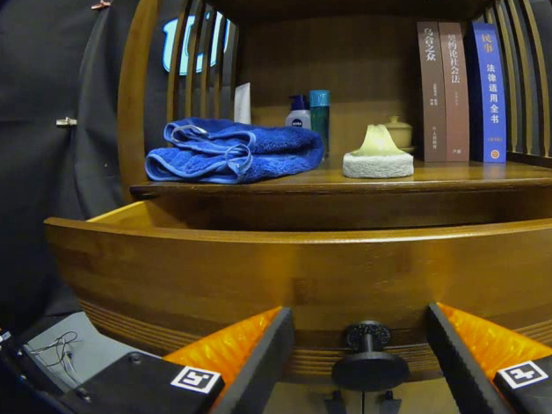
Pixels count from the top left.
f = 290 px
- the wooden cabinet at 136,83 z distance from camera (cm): 29.2
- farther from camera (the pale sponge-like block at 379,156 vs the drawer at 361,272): pale sponge-like block
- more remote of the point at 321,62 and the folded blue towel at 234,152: point at 321,62
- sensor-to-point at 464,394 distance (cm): 6.3
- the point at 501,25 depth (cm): 28.7
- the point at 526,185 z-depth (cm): 19.7
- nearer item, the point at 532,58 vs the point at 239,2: point at 532,58
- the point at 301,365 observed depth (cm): 15.3
